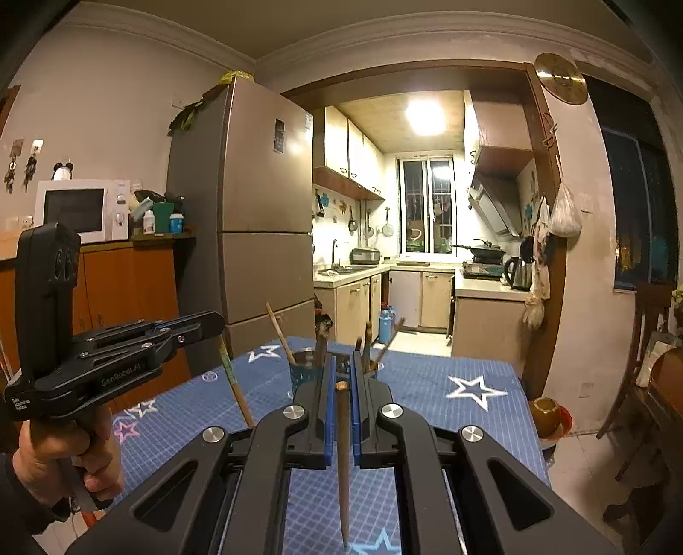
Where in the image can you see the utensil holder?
(304, 377)

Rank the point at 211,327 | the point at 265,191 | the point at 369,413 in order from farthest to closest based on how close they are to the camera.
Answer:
the point at 265,191 → the point at 211,327 → the point at 369,413

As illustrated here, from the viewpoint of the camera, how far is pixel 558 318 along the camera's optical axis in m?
0.947

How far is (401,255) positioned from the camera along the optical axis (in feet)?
11.391

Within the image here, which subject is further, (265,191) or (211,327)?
(265,191)

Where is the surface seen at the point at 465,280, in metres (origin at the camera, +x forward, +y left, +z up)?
(1.778, -0.919, 0.077)

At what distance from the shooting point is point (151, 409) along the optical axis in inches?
16.31

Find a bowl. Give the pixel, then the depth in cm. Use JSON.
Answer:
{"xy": [549, 412], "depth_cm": 82.6}

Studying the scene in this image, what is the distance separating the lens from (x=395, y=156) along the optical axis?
10.519ft

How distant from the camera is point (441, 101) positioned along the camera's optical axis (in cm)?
170.8

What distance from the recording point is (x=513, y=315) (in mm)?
1291

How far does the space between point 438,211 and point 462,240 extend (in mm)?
511

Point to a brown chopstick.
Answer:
(342, 461)

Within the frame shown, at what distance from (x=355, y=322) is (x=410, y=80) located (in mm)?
1835

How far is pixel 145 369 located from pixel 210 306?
0.965 meters

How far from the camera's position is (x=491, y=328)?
136.2cm

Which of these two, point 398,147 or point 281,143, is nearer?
point 281,143

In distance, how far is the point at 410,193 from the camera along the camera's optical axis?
3.297 m

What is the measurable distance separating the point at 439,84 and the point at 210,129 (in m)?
1.313

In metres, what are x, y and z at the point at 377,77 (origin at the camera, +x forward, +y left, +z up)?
(1.153, -0.219, 1.250)
